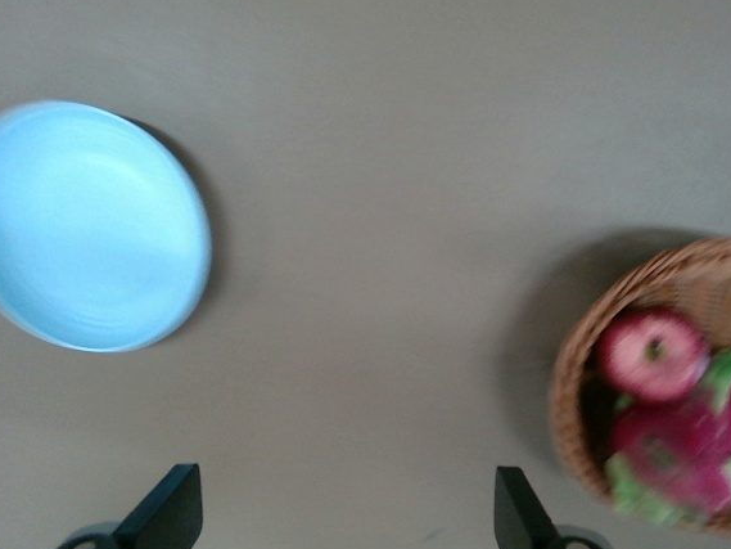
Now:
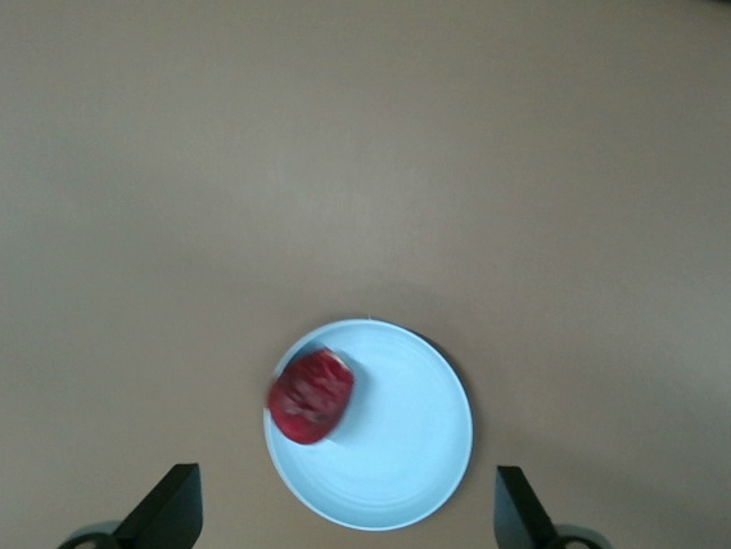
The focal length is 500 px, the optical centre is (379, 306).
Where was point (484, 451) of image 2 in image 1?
[221, 242]
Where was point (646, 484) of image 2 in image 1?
[390, 239]
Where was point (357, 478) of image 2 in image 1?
[92, 303]
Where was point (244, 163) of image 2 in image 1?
out of view
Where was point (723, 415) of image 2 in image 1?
[452, 149]
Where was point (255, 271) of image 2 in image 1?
out of view
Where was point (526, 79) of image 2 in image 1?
out of view
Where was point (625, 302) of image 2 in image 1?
[332, 36]
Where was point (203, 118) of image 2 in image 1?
out of view
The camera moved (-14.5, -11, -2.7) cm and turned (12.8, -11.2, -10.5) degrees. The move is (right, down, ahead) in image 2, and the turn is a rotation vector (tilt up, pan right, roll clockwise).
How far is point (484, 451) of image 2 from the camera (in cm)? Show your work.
Same point in image 1: (221, 242)
Lens distortion: small
Corrected for the turn = (221, 242) rotated by (-12.8, 11.2, 10.5) degrees = (328, 337)
Disparity in x = 328 - 484 = -156 px
Pixels from centre = 328 - 379 = -51 px
Depth = (focal length · move right - pixels from centre · move ahead) / disparity = (500 · (-14.5) - (-51) · (-2.7)) / (-156) = (-7250 - 137.7) / (-156) = -7387.7 / (-156) = 47.4 cm
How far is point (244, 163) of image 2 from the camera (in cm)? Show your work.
Same point in image 1: out of view, so can't triangulate
Depth by eye ≈ 50.8 cm
